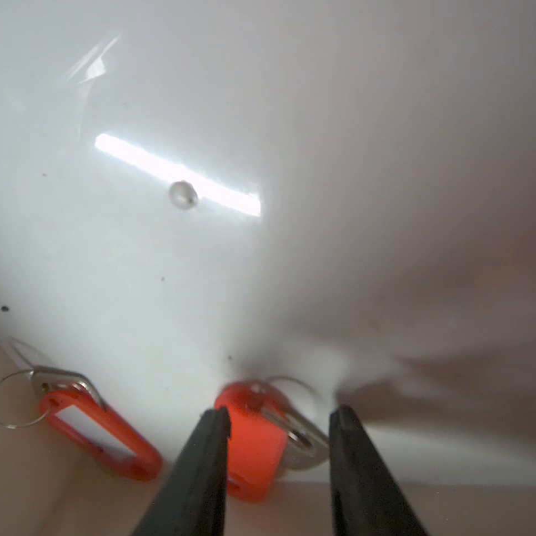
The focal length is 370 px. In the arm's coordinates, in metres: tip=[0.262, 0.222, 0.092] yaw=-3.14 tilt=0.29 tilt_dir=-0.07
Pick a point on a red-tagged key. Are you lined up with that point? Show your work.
Red-tagged key: at (252, 446)
Where the gripper would land: (276, 426)
Offset right in the picture ≈ -0.006 m
Offset up in the picture ≈ -0.010 m
Picture right, in the arm's axes = (cos(yaw), sin(yaw)) = (cos(-3.14), sin(-3.14)) = (-1.000, -0.002)
Picture up, in the arm's axes = (-sin(yaw), cos(yaw)) = (0.002, -1.000)
Move = offset right × picture right + offset up × picture up = -0.006 × (-1.000, -0.002) + (-0.010) × (0.002, -1.000) = (0.006, 0.010) m
Target = tip + move = (0.262, 0.222) + (0.006, 0.010) = (0.268, 0.232) m
Length of the move = √(0.006² + 0.010²) = 0.012 m
Lined up (within 0.02 m)? 0.012 < 0.02, so yes
